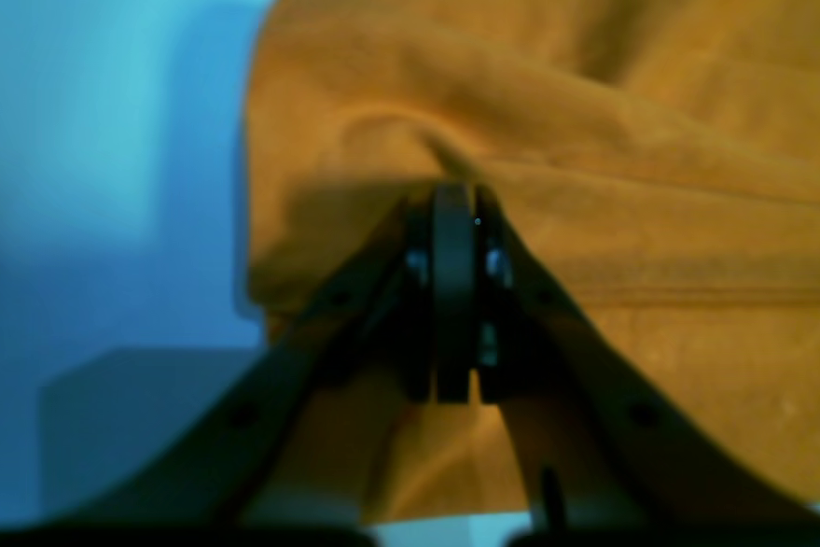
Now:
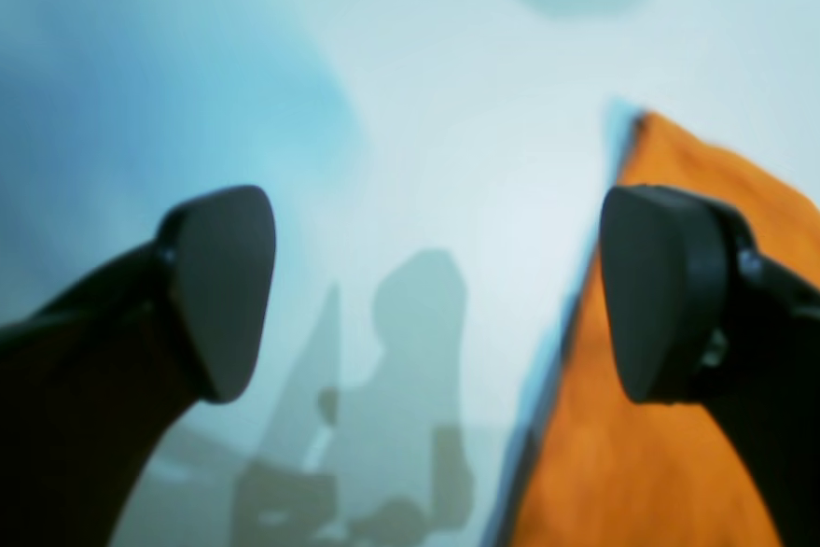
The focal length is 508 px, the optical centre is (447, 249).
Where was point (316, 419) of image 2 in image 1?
out of view
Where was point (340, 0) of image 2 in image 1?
out of view
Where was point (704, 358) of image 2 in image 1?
on the gripper
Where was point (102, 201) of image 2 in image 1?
out of view
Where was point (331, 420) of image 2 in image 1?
out of view
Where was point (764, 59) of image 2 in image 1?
out of view
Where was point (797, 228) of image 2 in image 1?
out of view
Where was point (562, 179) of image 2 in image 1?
out of view
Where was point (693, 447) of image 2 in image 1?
out of view
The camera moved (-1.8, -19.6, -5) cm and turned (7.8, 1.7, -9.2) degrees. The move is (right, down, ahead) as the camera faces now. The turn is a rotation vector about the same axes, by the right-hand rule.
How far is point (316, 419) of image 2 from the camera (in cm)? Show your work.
Match in image 1: out of view, so can't triangulate
Depth by eye: about 18.8 cm
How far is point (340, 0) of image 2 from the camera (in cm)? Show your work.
Match in image 1: out of view, so can't triangulate
Depth by eye: about 20.0 cm
